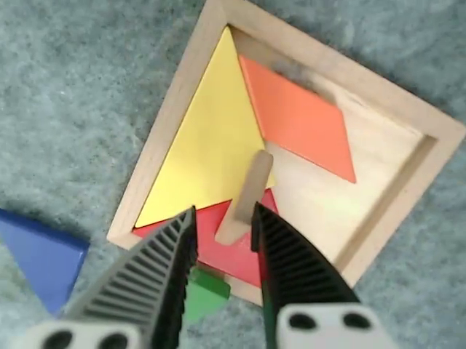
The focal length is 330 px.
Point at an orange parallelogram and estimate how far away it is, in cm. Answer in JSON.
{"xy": [298, 128], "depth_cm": 12.7}
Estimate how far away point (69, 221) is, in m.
0.150
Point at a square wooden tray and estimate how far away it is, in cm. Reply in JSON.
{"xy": [169, 117], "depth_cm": 12.7}
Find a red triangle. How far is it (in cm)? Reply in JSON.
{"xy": [240, 258], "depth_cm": 14.7}
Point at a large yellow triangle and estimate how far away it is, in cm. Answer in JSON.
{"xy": [207, 138], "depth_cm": 12.7}
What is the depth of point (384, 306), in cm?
16.8
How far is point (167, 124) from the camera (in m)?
0.128
